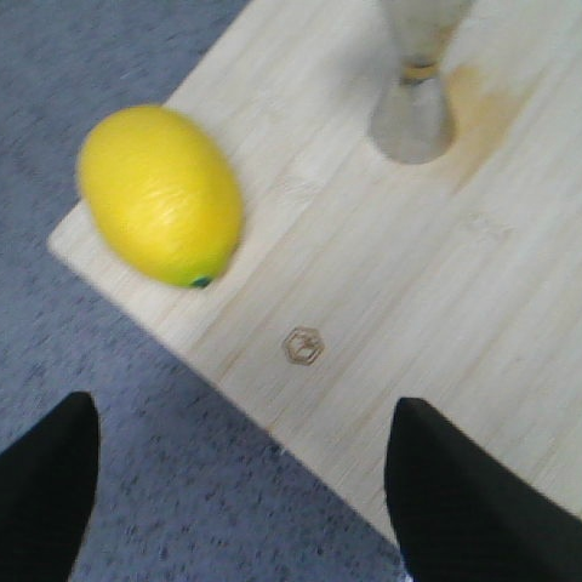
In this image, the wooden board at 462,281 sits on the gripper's right.
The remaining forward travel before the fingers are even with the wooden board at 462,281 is 0.146 m.
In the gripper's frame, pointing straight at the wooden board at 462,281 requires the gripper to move down.
